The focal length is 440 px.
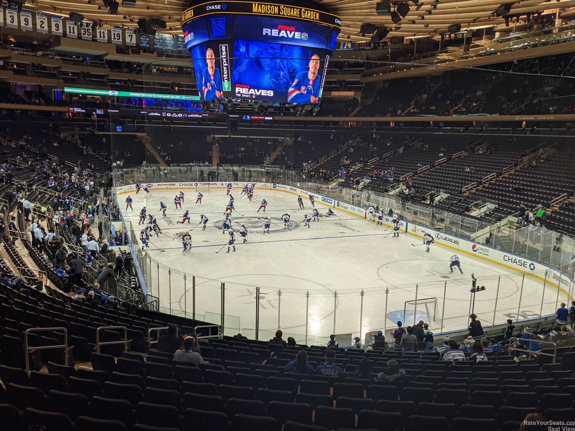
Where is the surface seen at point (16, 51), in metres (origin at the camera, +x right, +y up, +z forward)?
(-23.93, 14.51, 38.64)

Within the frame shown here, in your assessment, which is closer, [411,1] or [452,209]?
[411,1]

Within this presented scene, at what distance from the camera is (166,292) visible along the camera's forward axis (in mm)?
12393

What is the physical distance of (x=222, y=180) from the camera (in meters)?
44.9

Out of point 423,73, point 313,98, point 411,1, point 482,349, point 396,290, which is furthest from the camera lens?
point 423,73

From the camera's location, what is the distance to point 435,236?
23822 mm

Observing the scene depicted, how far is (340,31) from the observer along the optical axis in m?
26.2

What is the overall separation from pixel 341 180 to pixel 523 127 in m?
14.6

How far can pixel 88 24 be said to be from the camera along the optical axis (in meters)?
30.5

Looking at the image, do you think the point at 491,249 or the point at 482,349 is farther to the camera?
the point at 491,249

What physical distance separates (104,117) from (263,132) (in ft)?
64.5

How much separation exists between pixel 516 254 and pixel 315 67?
13.1 m

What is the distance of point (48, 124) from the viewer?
1807 inches

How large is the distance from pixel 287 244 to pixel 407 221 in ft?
26.0

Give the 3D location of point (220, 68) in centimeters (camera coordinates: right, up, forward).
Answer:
(-332, 725, 2158)

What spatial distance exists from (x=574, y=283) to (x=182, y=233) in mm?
18795

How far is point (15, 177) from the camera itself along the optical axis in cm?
2915

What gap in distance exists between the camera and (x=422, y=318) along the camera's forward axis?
12.9 meters

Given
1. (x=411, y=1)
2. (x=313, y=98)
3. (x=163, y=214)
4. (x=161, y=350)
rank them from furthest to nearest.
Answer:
(x=163, y=214) > (x=313, y=98) > (x=411, y=1) > (x=161, y=350)

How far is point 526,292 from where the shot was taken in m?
13.5

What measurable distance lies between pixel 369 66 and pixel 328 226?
29.3m

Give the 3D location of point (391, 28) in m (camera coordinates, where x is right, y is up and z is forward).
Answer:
(5.58, 10.03, 23.36)

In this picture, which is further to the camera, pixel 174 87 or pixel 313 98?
pixel 174 87
